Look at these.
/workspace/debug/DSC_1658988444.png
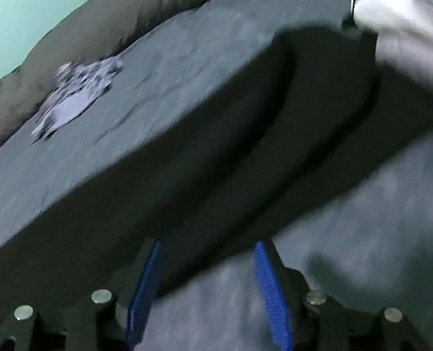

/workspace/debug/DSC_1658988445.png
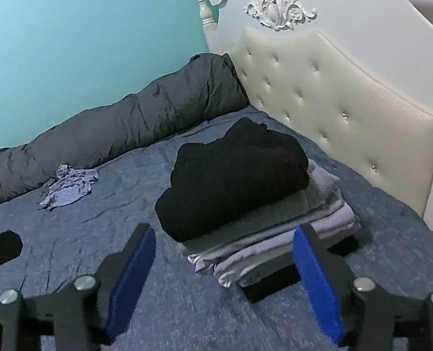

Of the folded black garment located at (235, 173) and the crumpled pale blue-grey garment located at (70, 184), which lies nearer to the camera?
the folded black garment

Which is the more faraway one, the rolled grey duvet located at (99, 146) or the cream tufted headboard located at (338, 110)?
the rolled grey duvet

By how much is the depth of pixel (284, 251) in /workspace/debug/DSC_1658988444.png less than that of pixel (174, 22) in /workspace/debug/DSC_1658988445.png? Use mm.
1074 millimetres

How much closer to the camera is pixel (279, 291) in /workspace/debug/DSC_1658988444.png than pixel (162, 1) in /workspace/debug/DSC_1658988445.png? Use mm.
1087 millimetres

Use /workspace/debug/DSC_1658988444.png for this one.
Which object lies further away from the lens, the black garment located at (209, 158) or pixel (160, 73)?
pixel (160, 73)

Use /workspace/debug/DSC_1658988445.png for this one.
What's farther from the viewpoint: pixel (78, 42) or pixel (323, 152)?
pixel (78, 42)

